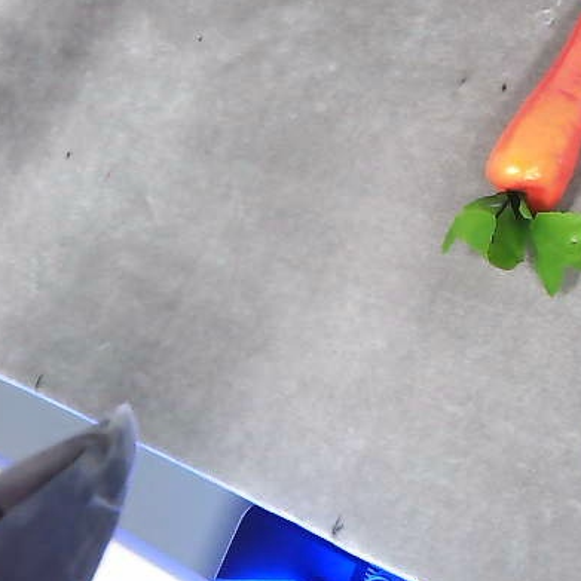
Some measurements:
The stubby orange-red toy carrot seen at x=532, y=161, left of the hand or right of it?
right

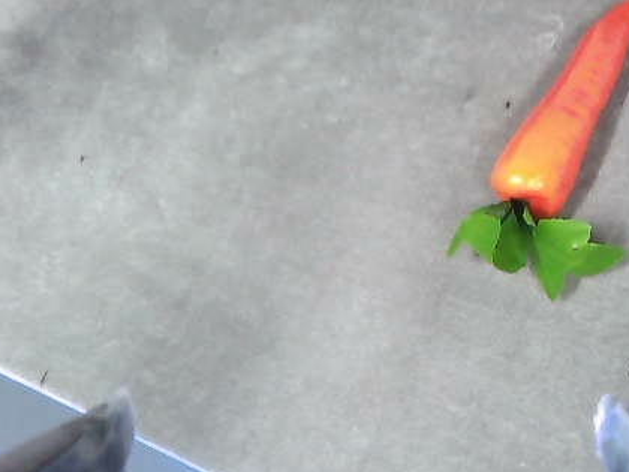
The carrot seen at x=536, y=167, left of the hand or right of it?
right

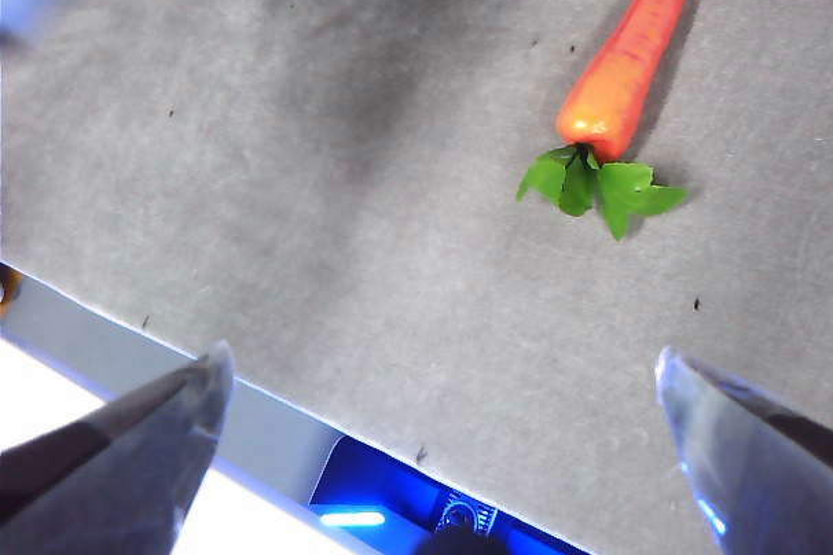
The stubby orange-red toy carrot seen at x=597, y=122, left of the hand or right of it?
right

